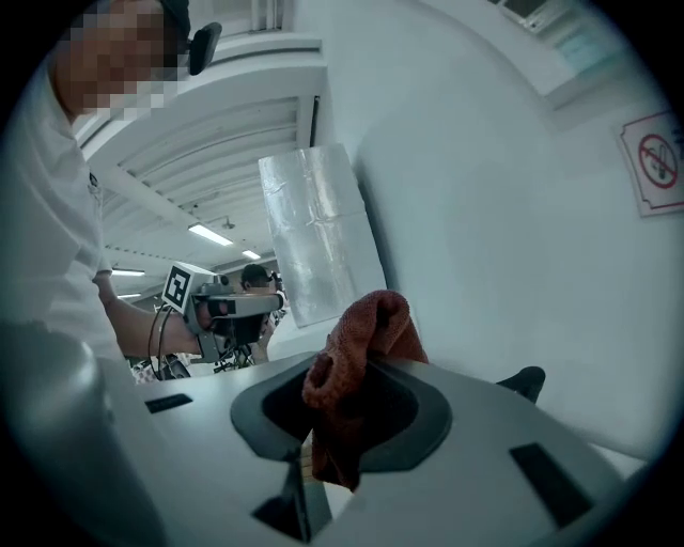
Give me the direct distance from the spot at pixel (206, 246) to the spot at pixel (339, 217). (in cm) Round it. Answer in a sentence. My estimate is 429 cm.
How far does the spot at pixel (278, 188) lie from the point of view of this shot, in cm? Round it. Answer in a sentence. I'd say 54 cm.
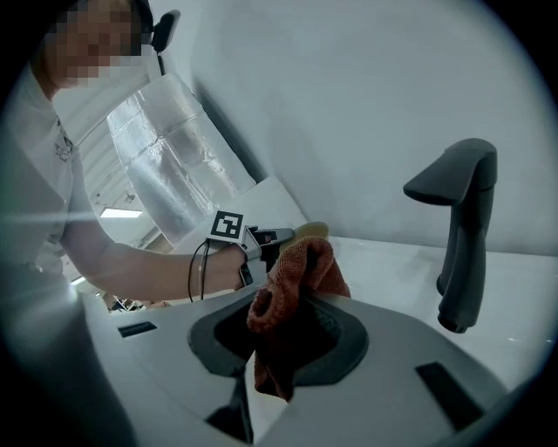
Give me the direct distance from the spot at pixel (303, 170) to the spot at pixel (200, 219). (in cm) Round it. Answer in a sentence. My estimate is 35 cm.
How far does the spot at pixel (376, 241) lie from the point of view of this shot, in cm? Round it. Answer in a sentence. I'd say 25 cm.
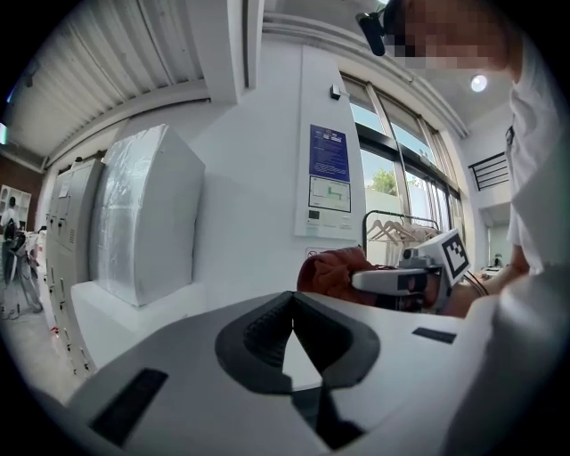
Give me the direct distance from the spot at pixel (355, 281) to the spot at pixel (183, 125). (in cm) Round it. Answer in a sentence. My estimate is 140 cm.
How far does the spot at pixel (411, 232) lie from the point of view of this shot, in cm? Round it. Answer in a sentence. I'd say 78 cm.
